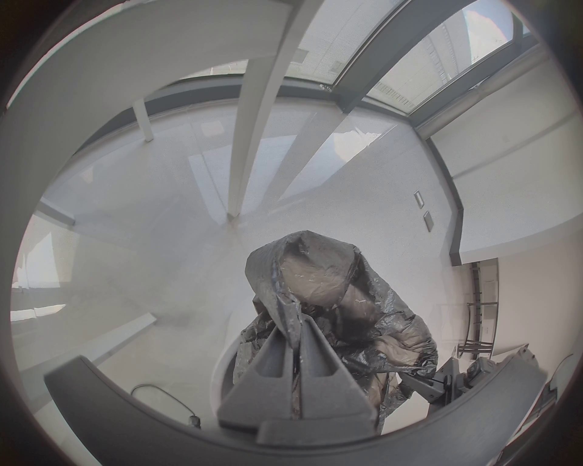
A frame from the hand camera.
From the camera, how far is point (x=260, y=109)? 0.127 m from the camera.
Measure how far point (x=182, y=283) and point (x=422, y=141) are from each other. Looks like 2.567 m.
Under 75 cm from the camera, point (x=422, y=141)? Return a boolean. False
